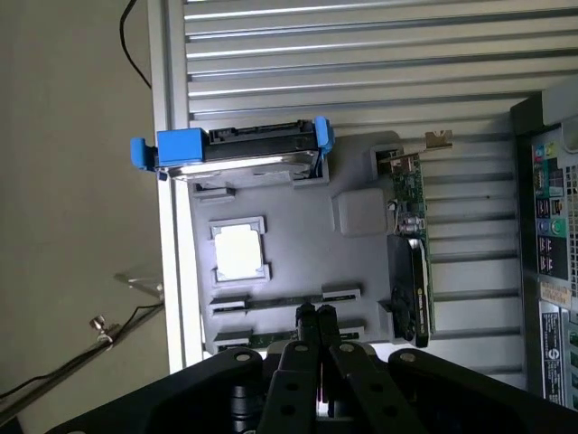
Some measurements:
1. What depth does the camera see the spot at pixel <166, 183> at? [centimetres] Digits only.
36.5
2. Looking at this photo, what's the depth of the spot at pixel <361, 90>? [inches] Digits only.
14.1
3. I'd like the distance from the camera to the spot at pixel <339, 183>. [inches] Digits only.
13.8
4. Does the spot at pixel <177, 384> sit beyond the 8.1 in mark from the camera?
No.
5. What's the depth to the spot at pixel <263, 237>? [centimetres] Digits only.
35.4
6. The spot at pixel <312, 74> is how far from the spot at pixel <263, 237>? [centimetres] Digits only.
17.2
